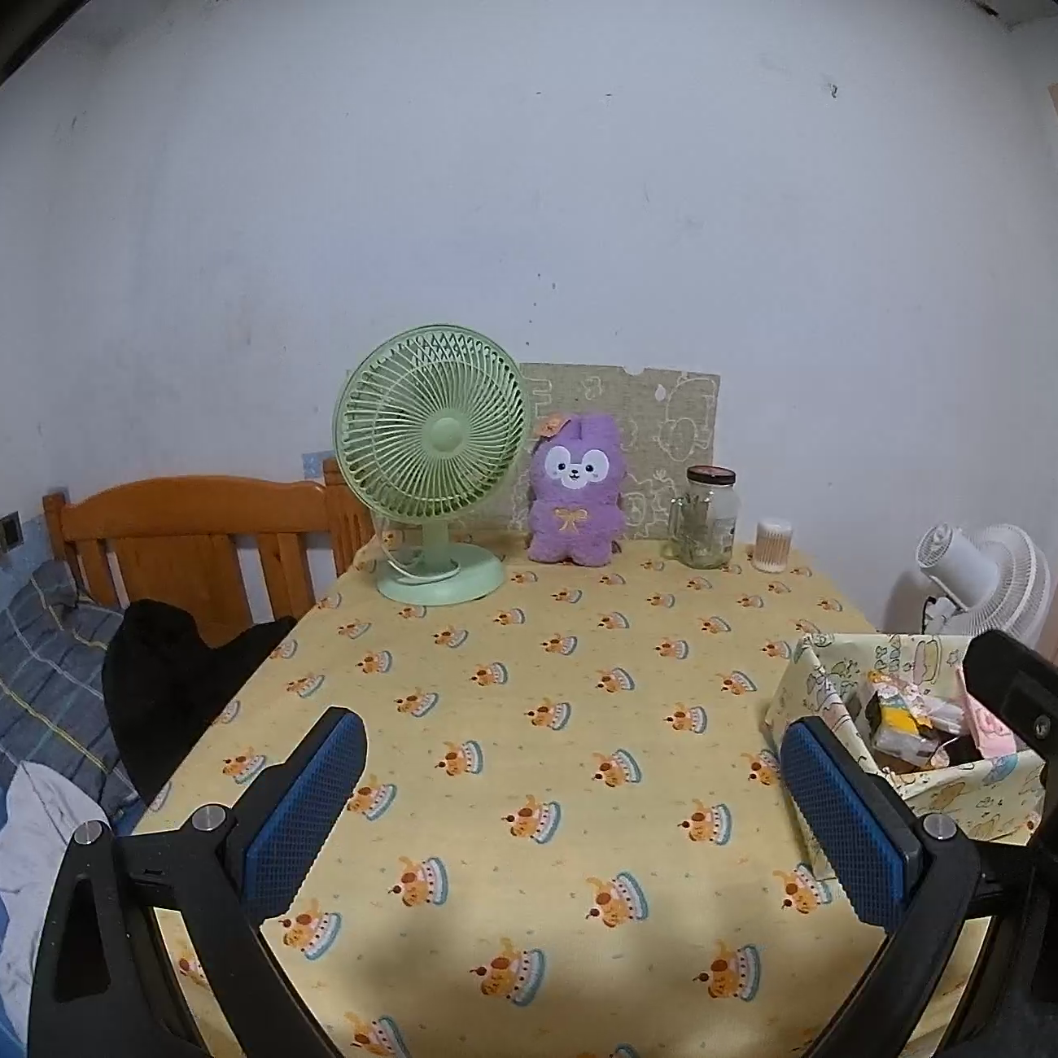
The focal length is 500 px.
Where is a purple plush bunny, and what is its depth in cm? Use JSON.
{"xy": [574, 497], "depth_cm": 69.3}
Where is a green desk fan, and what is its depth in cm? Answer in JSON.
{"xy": [435, 465], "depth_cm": 49.4}
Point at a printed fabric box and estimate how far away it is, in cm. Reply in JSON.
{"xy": [818, 676], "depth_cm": 29.8}
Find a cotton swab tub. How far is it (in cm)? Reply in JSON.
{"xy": [775, 544], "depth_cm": 70.6}
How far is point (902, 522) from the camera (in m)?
0.824
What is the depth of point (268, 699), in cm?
39.8
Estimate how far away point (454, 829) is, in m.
0.294
